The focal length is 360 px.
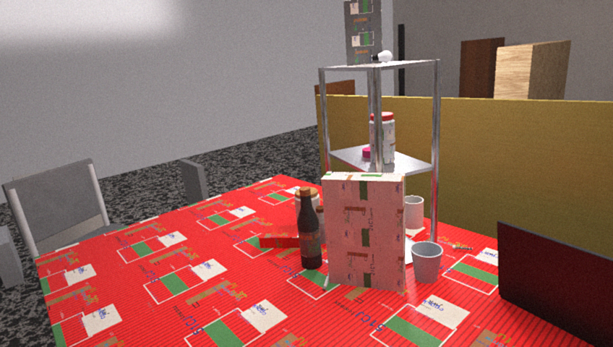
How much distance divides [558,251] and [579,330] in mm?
167

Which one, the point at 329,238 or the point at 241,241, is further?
the point at 241,241

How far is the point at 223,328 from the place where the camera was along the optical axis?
0.80 m

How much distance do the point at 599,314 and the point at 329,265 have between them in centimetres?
53.8

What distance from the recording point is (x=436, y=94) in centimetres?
84.8

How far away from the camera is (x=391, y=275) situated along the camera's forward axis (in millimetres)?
859

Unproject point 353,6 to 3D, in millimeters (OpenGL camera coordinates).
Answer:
(123, 434, -932)

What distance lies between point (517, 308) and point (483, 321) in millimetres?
93

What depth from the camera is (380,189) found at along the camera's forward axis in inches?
31.45

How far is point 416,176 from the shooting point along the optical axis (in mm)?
1560

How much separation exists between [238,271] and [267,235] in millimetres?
156

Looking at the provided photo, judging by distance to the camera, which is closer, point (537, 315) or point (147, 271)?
point (537, 315)

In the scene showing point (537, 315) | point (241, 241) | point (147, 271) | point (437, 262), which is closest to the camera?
point (537, 315)

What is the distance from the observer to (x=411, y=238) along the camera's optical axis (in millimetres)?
1107

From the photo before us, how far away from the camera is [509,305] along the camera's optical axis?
79.0 cm

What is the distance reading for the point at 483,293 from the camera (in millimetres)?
837

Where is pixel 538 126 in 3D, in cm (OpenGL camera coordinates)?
(74.8, 15.2, -115.0)
